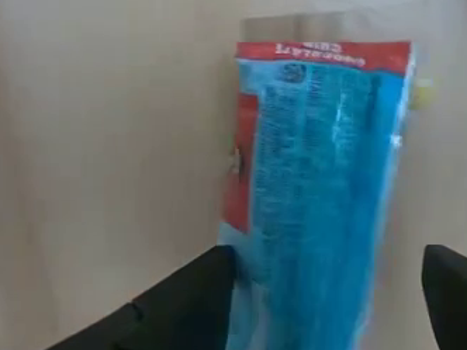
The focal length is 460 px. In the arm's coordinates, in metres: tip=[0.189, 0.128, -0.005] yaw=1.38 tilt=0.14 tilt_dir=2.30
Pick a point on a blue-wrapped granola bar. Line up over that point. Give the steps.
Blue-wrapped granola bar: pixel (312, 169)
Spot straight below the gripper: (328, 262)
Gap right in the image ≈ -0.006 m
Gap up in the image ≈ 0.024 m
Image right, in the arm's axes = (cos(yaw), sin(yaw)) = (cos(1.38), sin(1.38)) = (0.190, 0.982)
Image up, in the arm's axes = (-sin(yaw), cos(yaw)) = (-0.982, 0.190)
Move = gap right * image right + gap up * image up = -0.006 * (0.190, 0.982) + 0.024 * (-0.982, 0.190) = (-0.025, -0.001) m
Target = tip + move = (0.189, 0.128) + (-0.025, -0.001) = (0.164, 0.127) m
Distance to move = sqrt((-0.025)^2 + (-0.001)^2) = 0.025 m
Lined up already (within 0.02 m)? 0.025 >= 0.02, so no
